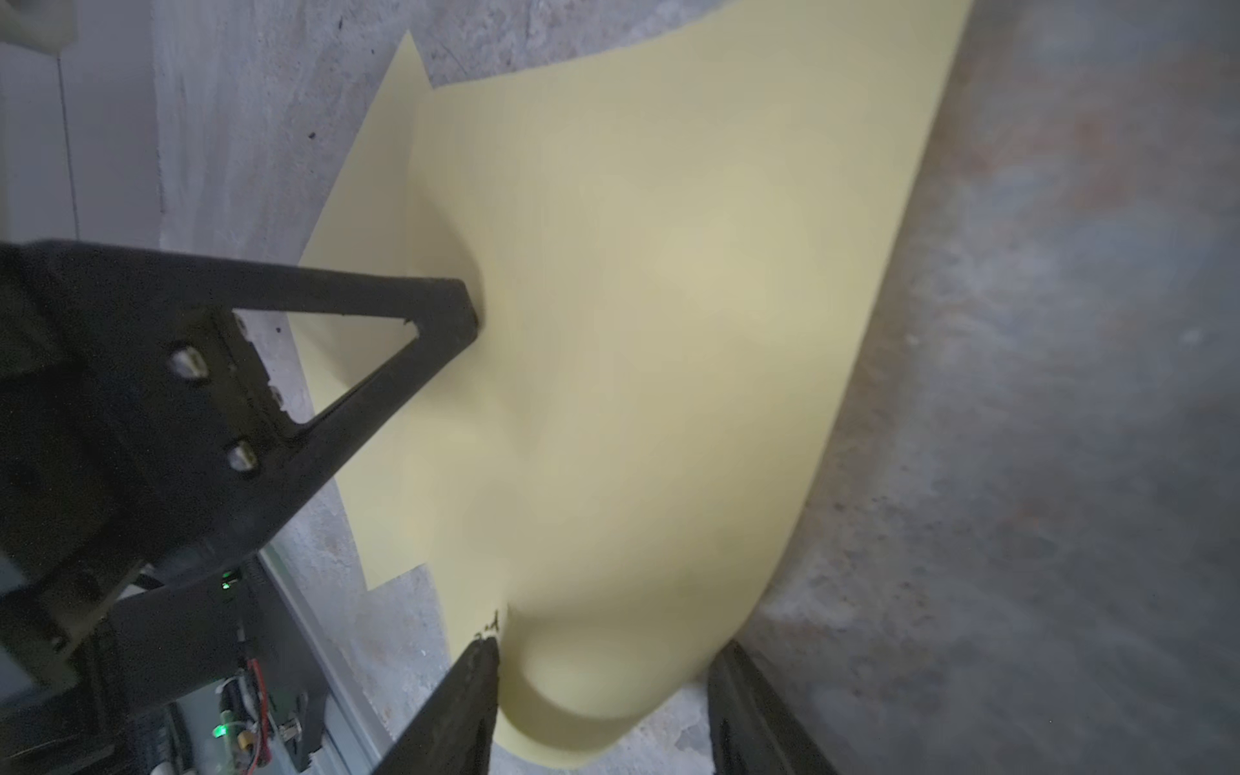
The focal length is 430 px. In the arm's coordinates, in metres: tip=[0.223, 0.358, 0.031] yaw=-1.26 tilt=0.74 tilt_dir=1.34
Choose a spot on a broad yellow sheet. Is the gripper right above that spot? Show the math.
Broad yellow sheet: pixel (656, 197)
Going straight down, the gripper lands at: (649, 618)
Error right in the picture ≈ 0.007 m
Error up in the picture ≈ 0.090 m
Picture right, in the arm's axes = (cos(yaw), sin(yaw)) = (cos(-1.26), sin(-1.26)) = (0.306, -0.952)
Picture up, in the arm's axes = (-sin(yaw), cos(yaw)) = (0.952, 0.306)
Move = error right * picture right + error up * picture up = 0.007 * (0.306, -0.952) + 0.090 * (0.952, 0.306) = (0.088, 0.021) m
New position = tip + move = (0.223, 0.358) + (0.088, 0.021) = (0.311, 0.379) m
Length of the move = sqrt(0.088^2 + 0.021^2) = 0.090 m
Lined up (within 0.02 m)? 0.090 >= 0.02, so no
